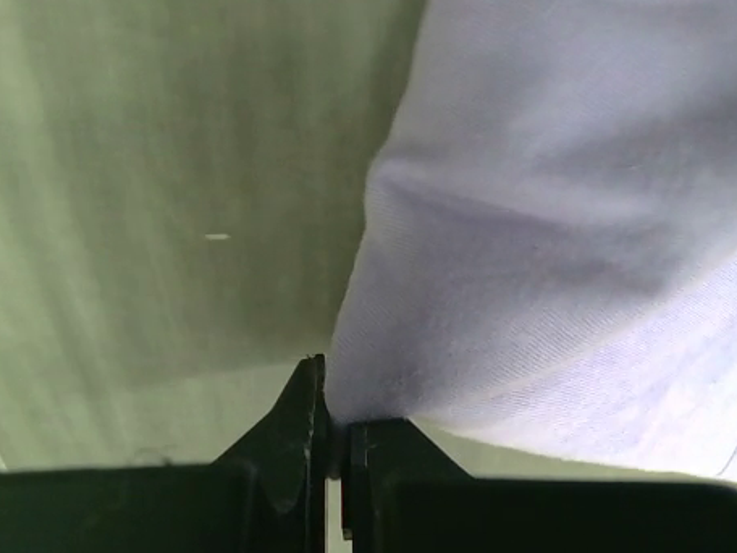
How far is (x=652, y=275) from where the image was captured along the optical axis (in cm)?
15.2

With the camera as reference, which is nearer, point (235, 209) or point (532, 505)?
point (532, 505)

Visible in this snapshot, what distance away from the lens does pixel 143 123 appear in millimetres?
113

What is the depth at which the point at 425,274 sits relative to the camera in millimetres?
125

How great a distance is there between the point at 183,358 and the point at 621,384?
0.376 ft

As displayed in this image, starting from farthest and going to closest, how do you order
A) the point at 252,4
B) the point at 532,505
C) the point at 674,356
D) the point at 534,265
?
the point at 674,356 > the point at 534,265 > the point at 252,4 > the point at 532,505

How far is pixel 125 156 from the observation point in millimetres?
115

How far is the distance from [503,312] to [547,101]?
43mm

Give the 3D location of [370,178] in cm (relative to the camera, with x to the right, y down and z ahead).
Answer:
(0.0, -1.9, 12.6)

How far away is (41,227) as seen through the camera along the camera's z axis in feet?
0.383

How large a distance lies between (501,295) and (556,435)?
6.4 cm

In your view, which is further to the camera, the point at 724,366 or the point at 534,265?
the point at 724,366

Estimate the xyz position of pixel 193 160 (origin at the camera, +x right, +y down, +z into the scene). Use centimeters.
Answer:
(-3.3, -2.2, 12.0)

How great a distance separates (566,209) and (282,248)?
6.2cm

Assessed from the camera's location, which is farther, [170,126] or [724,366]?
[724,366]

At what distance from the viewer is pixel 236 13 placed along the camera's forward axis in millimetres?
109

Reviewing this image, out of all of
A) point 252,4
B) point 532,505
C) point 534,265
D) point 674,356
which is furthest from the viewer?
point 674,356

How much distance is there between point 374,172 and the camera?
0.412 feet

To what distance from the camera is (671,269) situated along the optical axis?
155 mm

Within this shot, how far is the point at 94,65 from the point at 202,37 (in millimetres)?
19

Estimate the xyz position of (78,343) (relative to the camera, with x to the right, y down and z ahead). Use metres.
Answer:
(-0.062, 0.014, 0.132)

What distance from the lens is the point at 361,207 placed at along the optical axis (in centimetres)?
13.9

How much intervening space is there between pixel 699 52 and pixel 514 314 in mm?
66
